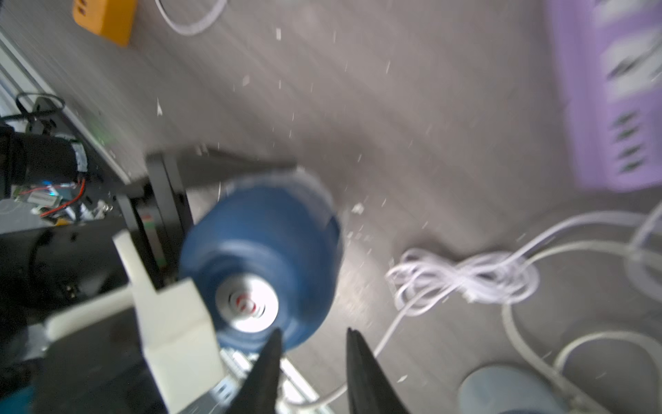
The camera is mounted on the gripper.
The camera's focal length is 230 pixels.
How far must you still advance to be level with the purple power strip seen at (x=589, y=35)?
1) 4.7 cm 2) 7.9 cm 3) 21.8 cm 4) 13.1 cm
4
If I wanted my jaws lined up with the purple power strip seen at (x=589, y=35), how far would I slide sideways?
1) left by 18.5 cm 2) right by 18.5 cm
2
